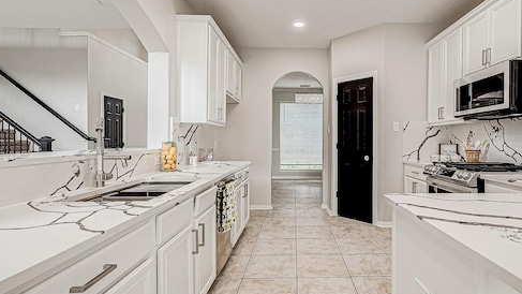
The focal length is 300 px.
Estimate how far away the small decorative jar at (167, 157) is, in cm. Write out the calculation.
Edge pixels: (168, 141), (168, 170)
Actual span ≈ 27.1 cm
Span in pixels = 170 - 141 = 29 px
Distance = focal length · actual span / span in pixels = 300 · 27.1 / 29 = 280.3 cm
